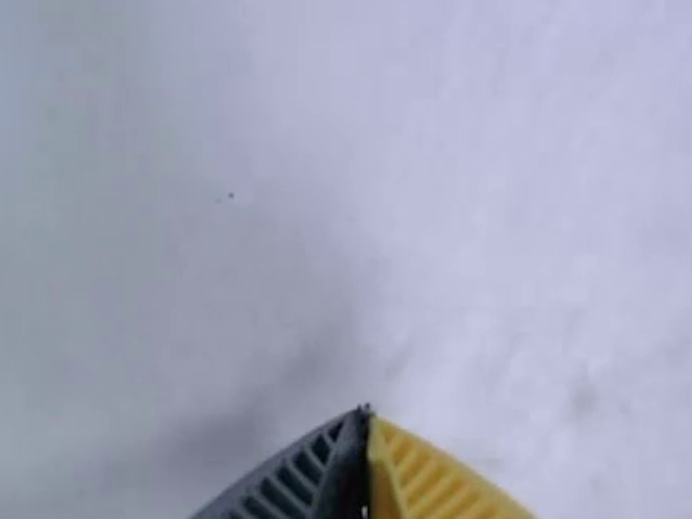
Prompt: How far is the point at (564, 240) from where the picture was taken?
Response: approx. 140 millimeters

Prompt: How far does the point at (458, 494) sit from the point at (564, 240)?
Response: approx. 59 millimeters

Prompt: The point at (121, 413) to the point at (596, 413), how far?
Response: approx. 90 millimeters

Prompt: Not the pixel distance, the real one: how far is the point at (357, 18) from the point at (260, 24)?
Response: approx. 19 millimeters

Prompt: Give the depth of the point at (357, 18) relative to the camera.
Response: approx. 147 millimeters

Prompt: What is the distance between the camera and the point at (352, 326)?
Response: approx. 138 millimeters

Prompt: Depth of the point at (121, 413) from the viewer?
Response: approx. 137 millimeters

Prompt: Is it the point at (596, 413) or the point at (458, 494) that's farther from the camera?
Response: the point at (596, 413)

